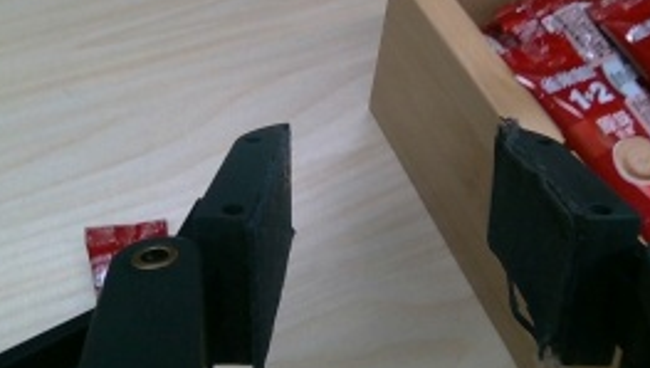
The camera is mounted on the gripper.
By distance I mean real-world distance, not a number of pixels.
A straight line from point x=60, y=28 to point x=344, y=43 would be 5.3 inches long.
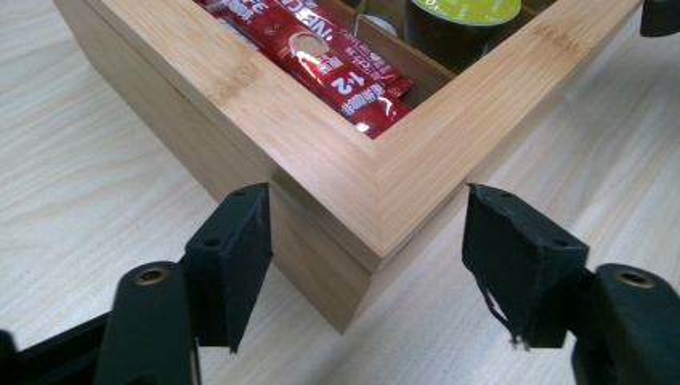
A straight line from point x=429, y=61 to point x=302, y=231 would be 3.3 inches long.
